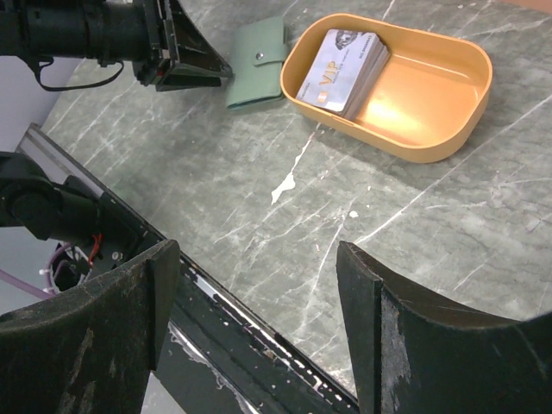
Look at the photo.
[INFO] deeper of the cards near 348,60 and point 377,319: the cards near 348,60
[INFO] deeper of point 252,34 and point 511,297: point 252,34
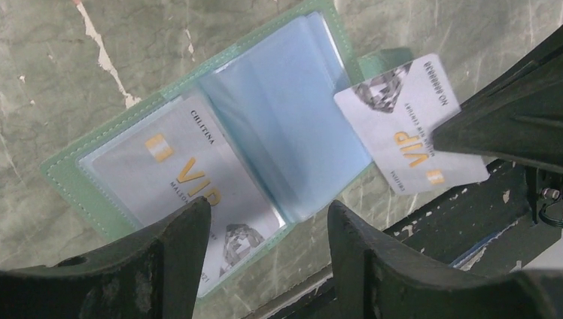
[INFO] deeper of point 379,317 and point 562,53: point 562,53
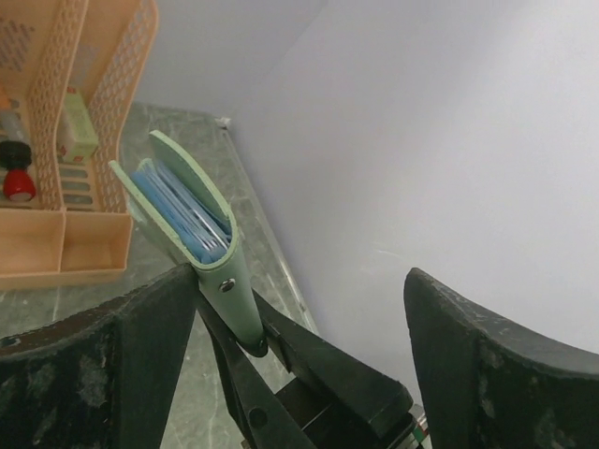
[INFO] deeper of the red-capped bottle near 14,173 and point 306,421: the red-capped bottle near 14,173
